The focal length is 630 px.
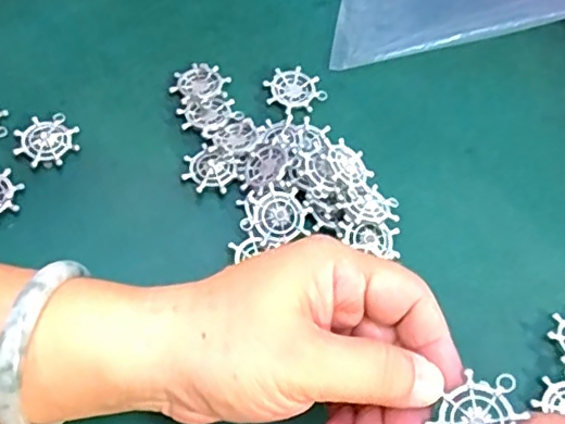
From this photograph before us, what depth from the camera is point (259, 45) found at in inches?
15.07

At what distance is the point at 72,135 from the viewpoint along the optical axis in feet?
1.087

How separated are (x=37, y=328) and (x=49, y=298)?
0.012 metres

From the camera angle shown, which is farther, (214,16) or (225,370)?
(214,16)

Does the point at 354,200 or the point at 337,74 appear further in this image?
the point at 337,74

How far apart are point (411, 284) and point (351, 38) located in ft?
0.670

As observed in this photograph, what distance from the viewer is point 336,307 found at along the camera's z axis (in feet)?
0.754

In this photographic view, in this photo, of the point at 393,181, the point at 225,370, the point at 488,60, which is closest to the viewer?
the point at 225,370

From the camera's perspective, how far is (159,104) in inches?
13.89

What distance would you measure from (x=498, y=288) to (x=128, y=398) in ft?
0.632

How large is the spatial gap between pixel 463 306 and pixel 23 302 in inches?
8.14

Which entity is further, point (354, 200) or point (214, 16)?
point (214, 16)

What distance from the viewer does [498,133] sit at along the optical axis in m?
0.369

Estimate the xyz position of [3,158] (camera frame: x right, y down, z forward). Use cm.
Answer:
(-14.5, -2.8, 32.1)

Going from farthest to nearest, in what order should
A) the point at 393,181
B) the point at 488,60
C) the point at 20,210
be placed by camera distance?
1. the point at 488,60
2. the point at 393,181
3. the point at 20,210

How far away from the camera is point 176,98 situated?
1.163 ft

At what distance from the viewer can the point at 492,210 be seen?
1.136ft

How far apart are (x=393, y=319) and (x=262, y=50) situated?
20.7cm

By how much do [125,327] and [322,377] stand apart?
0.070 metres

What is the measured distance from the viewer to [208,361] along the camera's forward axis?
209mm

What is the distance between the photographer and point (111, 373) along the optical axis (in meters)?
0.218

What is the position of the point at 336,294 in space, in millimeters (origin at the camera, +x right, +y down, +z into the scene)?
(19, 30, 228)

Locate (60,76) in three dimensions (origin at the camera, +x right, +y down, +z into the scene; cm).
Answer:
(-12.7, -7.7, 35.3)
